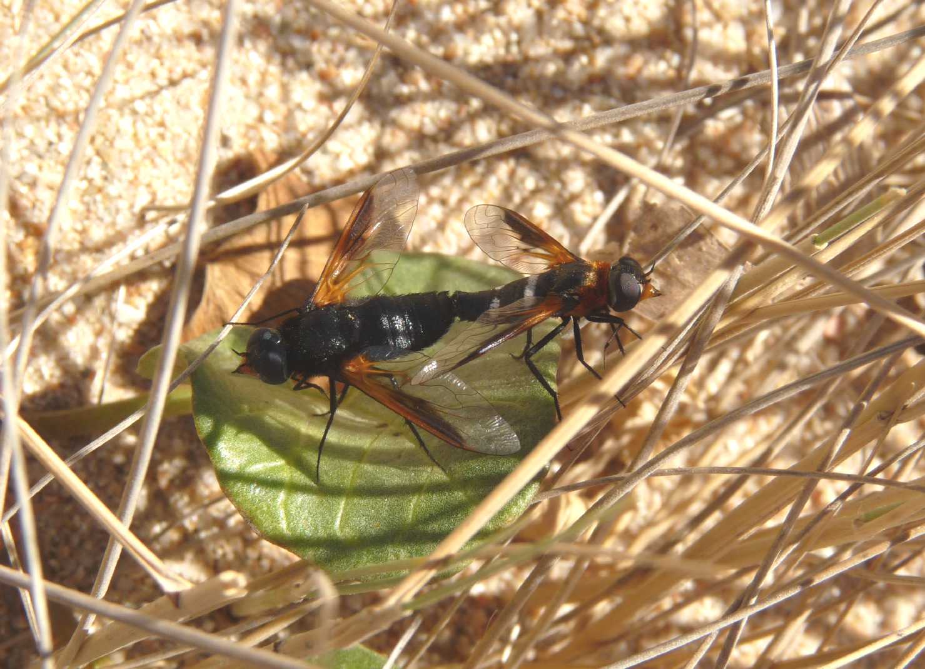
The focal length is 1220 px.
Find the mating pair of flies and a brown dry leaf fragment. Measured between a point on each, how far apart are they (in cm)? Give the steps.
Mating pair of flies: at (431, 316), depth ≈ 7.7 cm
Brown dry leaf fragment: at (259, 256), depth ≈ 8.2 cm
Difference in the image plane ≈ 1.3 cm
Depth difference = 8.2 - 7.7 = 0.5 cm
Straight-line distance = √(difference in the image plane² + depth difference²) = √(1.3² + 0.5²) = 1.4 cm
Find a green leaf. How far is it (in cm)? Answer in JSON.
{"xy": [362, 445], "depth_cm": 7.3}
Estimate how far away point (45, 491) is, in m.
0.080
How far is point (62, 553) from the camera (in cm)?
8.0
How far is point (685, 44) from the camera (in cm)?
9.5
